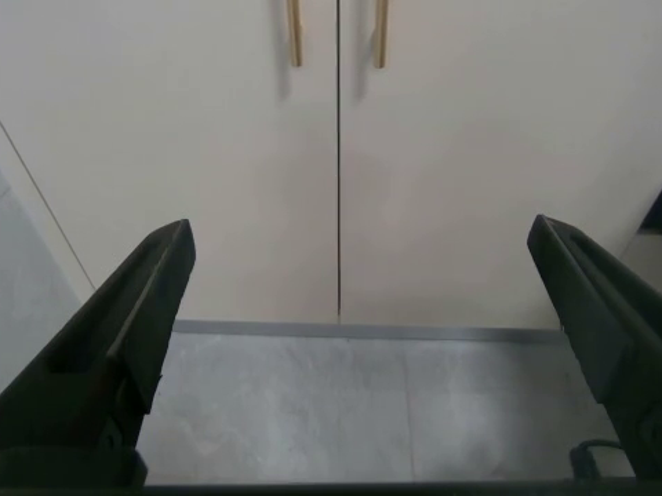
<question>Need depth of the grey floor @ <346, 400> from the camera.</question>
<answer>About 77.3cm.</answer>
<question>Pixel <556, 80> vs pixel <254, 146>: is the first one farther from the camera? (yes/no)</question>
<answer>No.</answer>
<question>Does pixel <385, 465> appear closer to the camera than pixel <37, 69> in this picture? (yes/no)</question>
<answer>No.</answer>
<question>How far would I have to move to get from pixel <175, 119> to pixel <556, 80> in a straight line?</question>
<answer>About 38.7cm.</answer>
